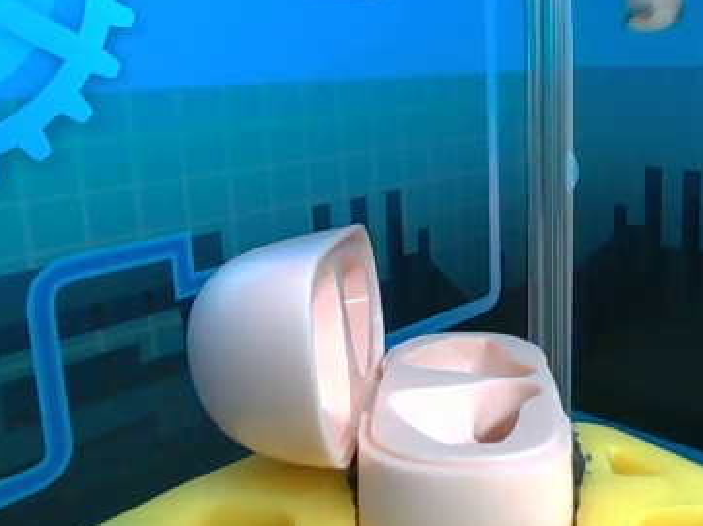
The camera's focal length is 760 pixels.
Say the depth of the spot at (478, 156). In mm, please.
793 mm
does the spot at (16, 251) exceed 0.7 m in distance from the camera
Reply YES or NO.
NO
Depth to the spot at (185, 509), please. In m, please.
0.075 m
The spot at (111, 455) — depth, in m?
0.583 m
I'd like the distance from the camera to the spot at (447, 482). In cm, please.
6.7 cm
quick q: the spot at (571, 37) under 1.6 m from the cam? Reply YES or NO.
YES
